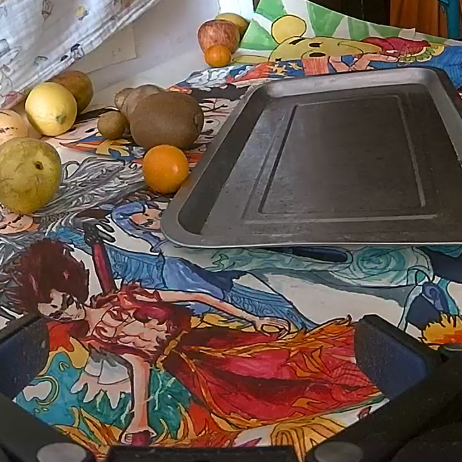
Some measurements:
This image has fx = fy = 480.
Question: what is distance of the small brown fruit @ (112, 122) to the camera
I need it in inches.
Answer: It's about 17.1in away.

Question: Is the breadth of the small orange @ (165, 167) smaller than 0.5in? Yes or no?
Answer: no

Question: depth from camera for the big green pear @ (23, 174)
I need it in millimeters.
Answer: It's roughly 305mm from the lens.

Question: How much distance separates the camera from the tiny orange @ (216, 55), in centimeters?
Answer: It's 63.4cm away.

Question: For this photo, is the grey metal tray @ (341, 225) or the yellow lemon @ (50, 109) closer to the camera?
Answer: The grey metal tray, I think.

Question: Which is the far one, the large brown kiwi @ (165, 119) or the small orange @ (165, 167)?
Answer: The large brown kiwi is further.

